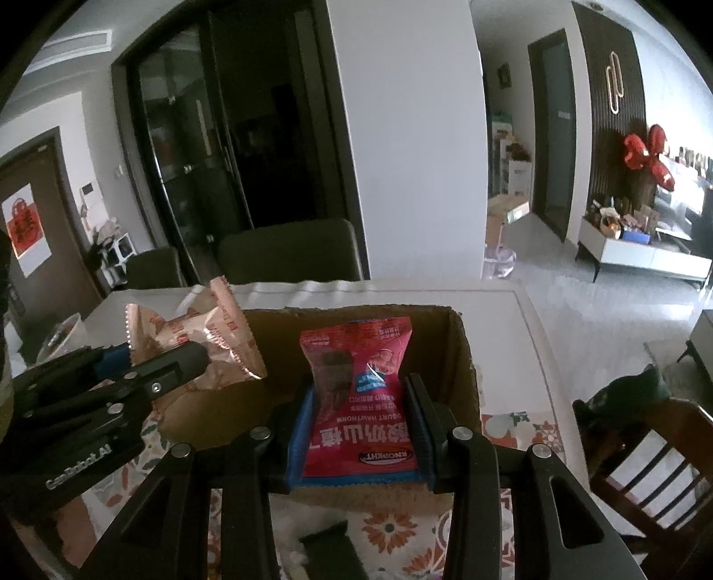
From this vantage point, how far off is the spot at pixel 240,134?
roughly 119.3cm
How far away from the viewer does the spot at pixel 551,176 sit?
roughly 222.2cm
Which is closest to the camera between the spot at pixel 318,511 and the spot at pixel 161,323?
the spot at pixel 161,323
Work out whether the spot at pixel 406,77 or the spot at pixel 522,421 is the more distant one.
the spot at pixel 406,77
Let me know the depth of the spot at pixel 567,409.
roughly 25.7cm
